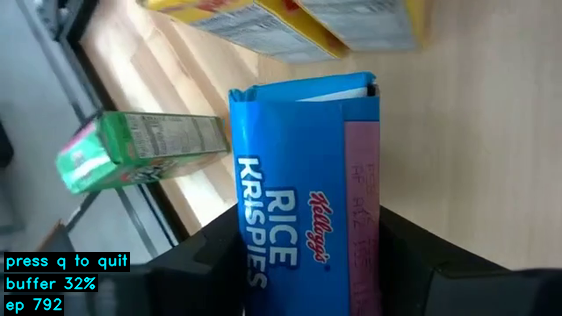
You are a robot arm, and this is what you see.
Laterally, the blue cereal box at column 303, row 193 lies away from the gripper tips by 0.5 centimetres left.
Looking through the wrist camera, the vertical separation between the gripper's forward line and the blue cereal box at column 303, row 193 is 2.4 centimetres up.
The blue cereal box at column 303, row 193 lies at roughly 6.9 centimetres from the camera.
